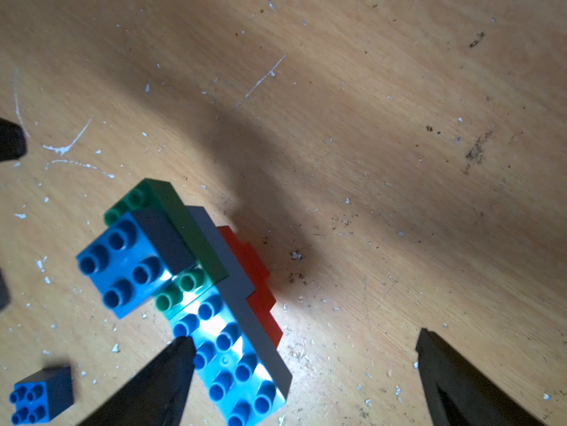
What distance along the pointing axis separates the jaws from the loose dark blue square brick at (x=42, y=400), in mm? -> approx. 46 millimeters
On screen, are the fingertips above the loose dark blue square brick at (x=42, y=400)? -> yes
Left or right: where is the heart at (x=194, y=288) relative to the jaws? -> left
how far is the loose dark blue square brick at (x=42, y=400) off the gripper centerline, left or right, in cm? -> left: 21 centimeters
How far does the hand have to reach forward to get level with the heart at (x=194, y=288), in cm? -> approx. 2 centimeters
